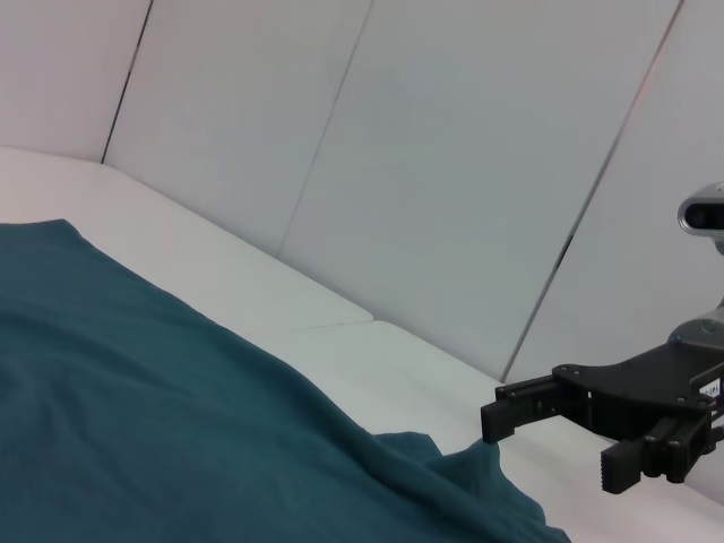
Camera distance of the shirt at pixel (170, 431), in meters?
It's roughly 0.46 meters from the lens.
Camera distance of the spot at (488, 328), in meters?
It's roughly 0.91 meters from the lens.
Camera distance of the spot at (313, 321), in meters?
It's roughly 0.83 meters from the lens.
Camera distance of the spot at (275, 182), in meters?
It's roughly 1.06 meters from the lens.
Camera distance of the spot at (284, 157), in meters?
It's roughly 1.05 meters from the lens.
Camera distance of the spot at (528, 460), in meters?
It's roughly 0.67 meters from the lens.
